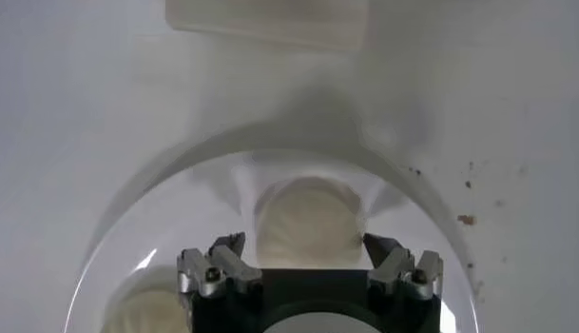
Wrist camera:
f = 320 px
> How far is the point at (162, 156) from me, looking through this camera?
256 millimeters
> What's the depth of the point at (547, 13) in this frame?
259 millimeters
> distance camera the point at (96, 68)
254 millimeters
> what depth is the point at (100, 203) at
256 millimeters
